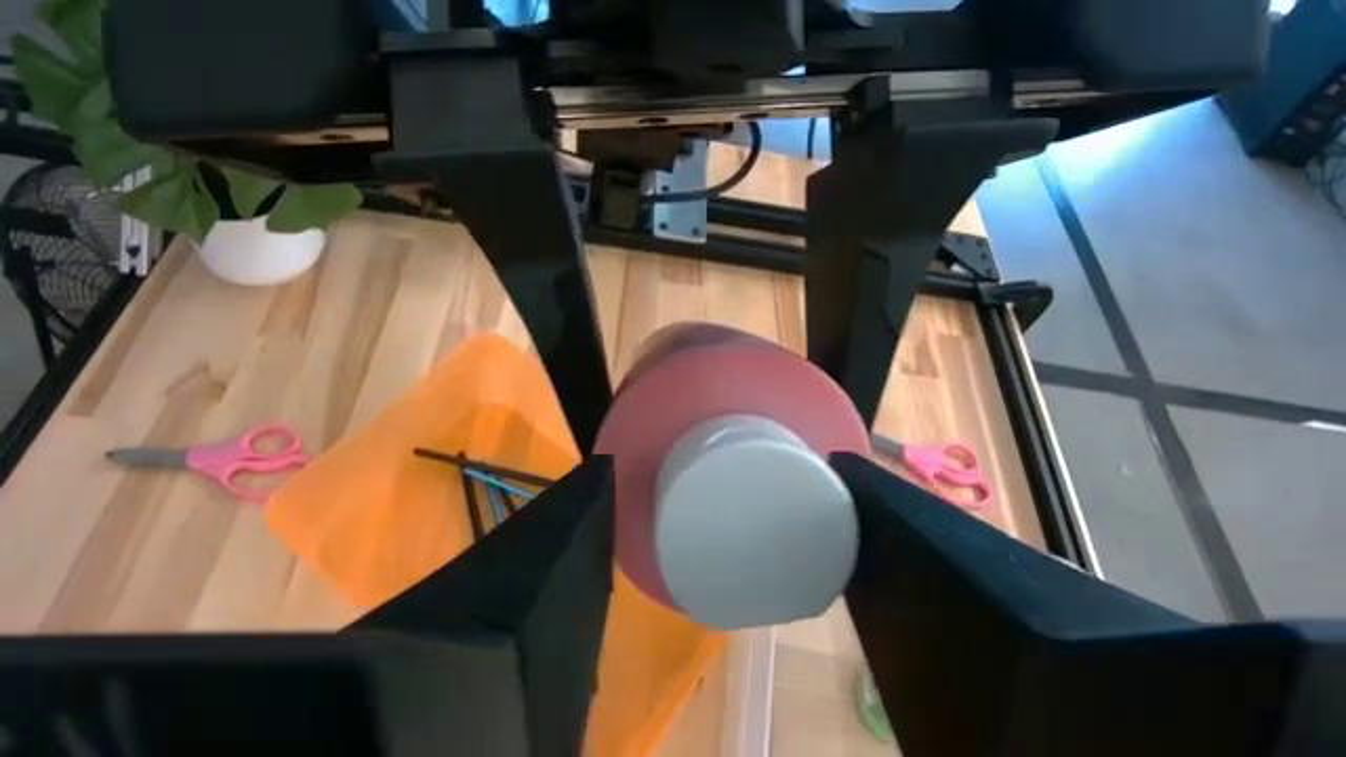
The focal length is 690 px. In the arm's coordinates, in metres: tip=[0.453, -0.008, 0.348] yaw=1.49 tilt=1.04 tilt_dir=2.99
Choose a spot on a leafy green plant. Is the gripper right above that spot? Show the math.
Leafy green plant: at (179, 202)
Going straight down, the gripper lands at: (736, 490)
Error right in the image ≈ -0.281 m
Error up in the image ≈ 0.275 m
Image right, in the arm's axes = (cos(yaw), sin(yaw)) = (cos(1.49), sin(1.49)) = (0.081, 0.997)
Image up, in the arm's axes = (-sin(yaw), cos(yaw)) = (-0.997, 0.081)
Move = error right · image right + error up · image up = -0.281 · (0.081, 0.997) + 0.275 · (-0.997, 0.081) = (-0.297, -0.258) m
New position = tip + move = (0.453, -0.008) + (-0.297, -0.258) = (0.156, -0.266) m
Length of the move = √((-0.297)² + (-0.258)²) = 0.393 m
Lined up (within 0.02 m)? 0.393 ≥ 0.02, so no
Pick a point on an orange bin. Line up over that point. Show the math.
Orange bin: at (366, 514)
Going straight down, the gripper lands at: (736, 490)
Error right in the image ≈ -0.171 m
Error up in the image ≈ 0.156 m (measured parallel to the ground, though from here the point appears below the landing spot)
Image right, in the arm's axes = (cos(yaw), sin(yaw)) = (cos(1.49), sin(1.49)) = (0.081, 0.997)
Image up, in the arm's axes = (-sin(yaw), cos(yaw)) = (-0.997, 0.081)
Move = error right · image right + error up · image up = -0.171 · (0.081, 0.997) + 0.156 · (-0.997, 0.081) = (-0.169, -0.158) m
New position = tip + move = (0.453, -0.008) + (-0.169, -0.158) = (0.284, -0.166) m
Length of the move = √((-0.169)² + (-0.158)²) = 0.231 m
Lined up before moving (within 0.02 m)? 0.231 ≥ 0.02, so no
